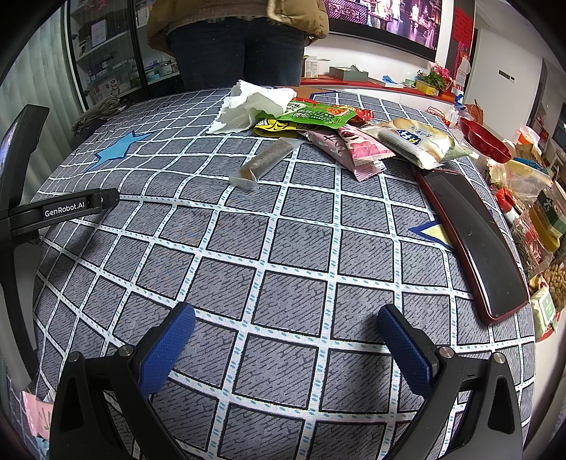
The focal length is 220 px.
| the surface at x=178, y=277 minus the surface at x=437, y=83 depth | -1101 mm |
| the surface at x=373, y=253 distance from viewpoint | 130 mm |
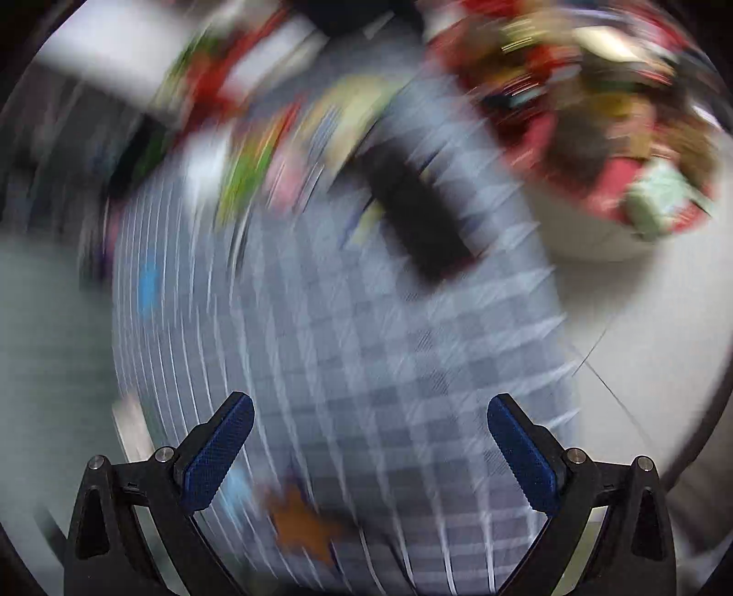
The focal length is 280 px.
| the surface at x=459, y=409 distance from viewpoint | 240 mm |
